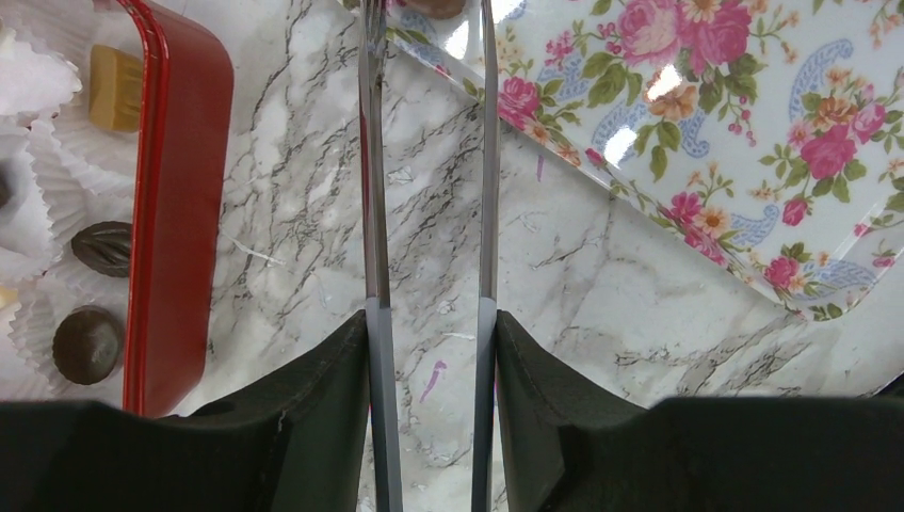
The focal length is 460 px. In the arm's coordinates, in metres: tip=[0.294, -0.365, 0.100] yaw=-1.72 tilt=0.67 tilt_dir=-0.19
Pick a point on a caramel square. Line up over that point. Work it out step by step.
Caramel square: pixel (114, 85)
Going straight down, the gripper lands at: (434, 265)
Offset right in the image ~ -0.126 m
Offset up in the image ~ 0.078 m
Image right, in the arm's axes = (cos(yaw), sin(yaw)) = (cos(-1.72), sin(-1.72)) = (-0.149, -0.989)
Image up, in the arm's axes = (-sin(yaw), cos(yaw)) = (0.989, -0.149)
Move = offset right * image right + offset up * image up = -0.126 * (-0.149, -0.989) + 0.078 * (0.989, -0.149) = (0.096, 0.113) m
Goal = tip + move = (0.294, -0.365) + (0.096, 0.113) = (0.390, -0.252) m
Distance to move = sqrt(0.096**2 + 0.113**2) = 0.148 m
Lined up to begin with (within 0.02 m)? 0.148 >= 0.02, so no
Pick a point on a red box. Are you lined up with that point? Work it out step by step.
Red box: pixel (176, 213)
Going straight down, the gripper lands at: (434, 265)
Offset right in the image ~ -0.100 m
Offset up in the image ~ 0.029 m
Image right, in the arm's axes = (cos(yaw), sin(yaw)) = (cos(-1.72), sin(-1.72)) = (-0.149, -0.989)
Image up, in the arm's axes = (-sin(yaw), cos(yaw)) = (0.989, -0.149)
Move = offset right * image right + offset up * image up = -0.100 * (-0.149, -0.989) + 0.029 * (0.989, -0.149) = (0.044, 0.095) m
Goal = tip + move = (0.294, -0.365) + (0.044, 0.095) = (0.338, -0.270) m
Distance to move = sqrt(0.044**2 + 0.095**2) = 0.105 m
Lined up (within 0.02 m)? 0.105 >= 0.02, so no
